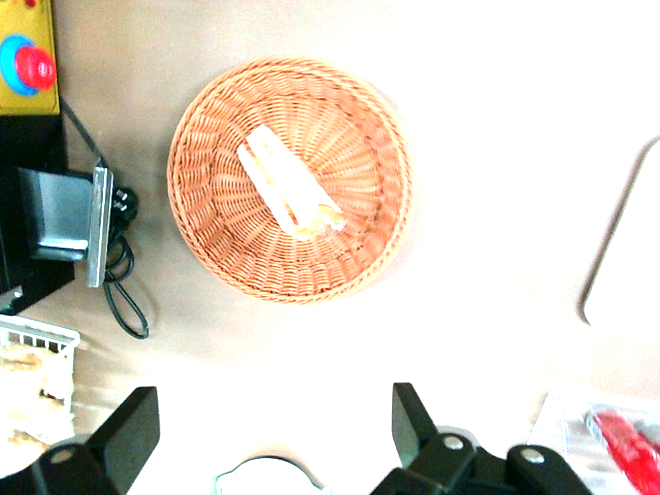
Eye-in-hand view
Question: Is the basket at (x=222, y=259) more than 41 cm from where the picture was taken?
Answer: yes

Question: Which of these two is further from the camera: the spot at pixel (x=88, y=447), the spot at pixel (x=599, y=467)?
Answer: the spot at pixel (x=599, y=467)

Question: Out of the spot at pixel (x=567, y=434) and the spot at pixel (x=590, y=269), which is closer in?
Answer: the spot at pixel (x=590, y=269)

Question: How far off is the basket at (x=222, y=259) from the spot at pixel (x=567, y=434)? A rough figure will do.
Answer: 60 cm

